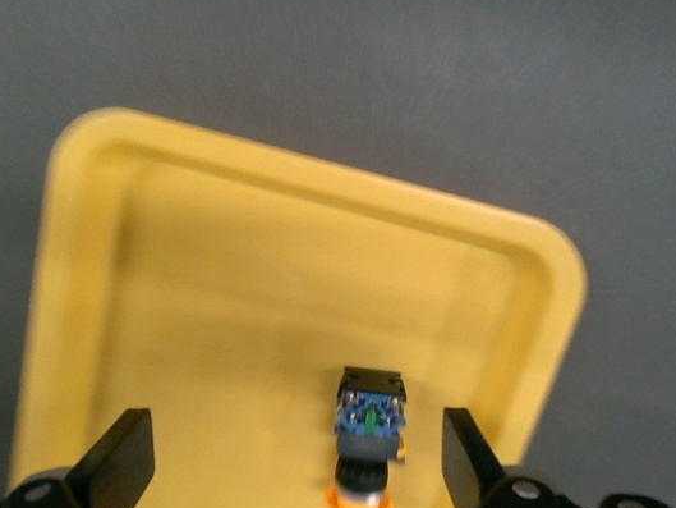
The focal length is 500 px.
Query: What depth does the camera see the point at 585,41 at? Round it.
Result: Around 24 cm
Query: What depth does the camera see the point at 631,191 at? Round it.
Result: Around 26 cm
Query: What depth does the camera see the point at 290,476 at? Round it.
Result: Around 30 cm
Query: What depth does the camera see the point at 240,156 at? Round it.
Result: Around 23 cm
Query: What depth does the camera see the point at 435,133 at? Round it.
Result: Around 25 cm
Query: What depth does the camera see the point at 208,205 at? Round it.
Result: Around 26 cm
